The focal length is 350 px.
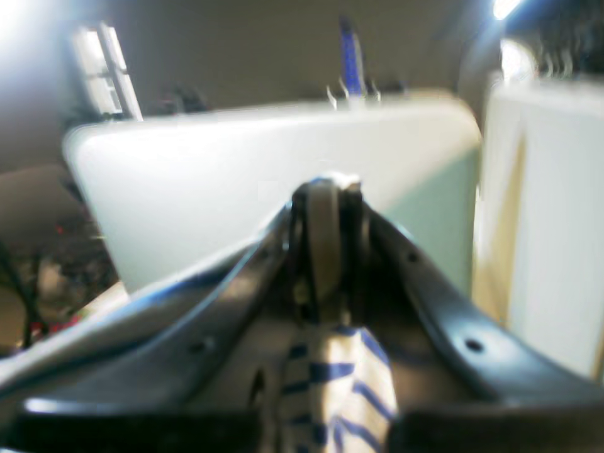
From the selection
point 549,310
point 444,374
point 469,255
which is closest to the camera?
point 444,374

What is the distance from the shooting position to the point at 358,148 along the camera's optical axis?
18.22 inches

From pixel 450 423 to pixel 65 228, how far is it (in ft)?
5.191

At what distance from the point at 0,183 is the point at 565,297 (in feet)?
5.298

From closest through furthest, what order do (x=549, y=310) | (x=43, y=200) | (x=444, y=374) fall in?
(x=444, y=374), (x=549, y=310), (x=43, y=200)

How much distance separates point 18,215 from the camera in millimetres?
1291

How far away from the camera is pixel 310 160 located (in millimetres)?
498

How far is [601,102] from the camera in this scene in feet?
0.907

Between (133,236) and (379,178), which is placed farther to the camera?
(133,236)

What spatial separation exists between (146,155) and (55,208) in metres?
0.948

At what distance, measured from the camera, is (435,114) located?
413mm

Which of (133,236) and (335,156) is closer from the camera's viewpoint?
(335,156)

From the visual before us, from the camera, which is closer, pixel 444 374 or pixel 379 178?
pixel 444 374

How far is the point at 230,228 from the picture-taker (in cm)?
62.0

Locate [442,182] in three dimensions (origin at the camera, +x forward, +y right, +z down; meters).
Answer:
(0.451, 0.192, -0.060)

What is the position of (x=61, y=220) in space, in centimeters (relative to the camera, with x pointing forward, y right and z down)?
(134.0, -86.2, -2.2)

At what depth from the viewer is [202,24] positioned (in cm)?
165.8

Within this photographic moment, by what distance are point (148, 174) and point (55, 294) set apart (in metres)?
0.705

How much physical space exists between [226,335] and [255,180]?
1.636 feet

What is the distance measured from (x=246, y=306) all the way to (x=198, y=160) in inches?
21.22

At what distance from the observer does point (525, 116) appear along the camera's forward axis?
0.415 meters

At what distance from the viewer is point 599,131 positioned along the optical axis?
28.1 centimetres

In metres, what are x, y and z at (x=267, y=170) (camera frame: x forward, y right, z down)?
(0.533, -0.050, -0.086)
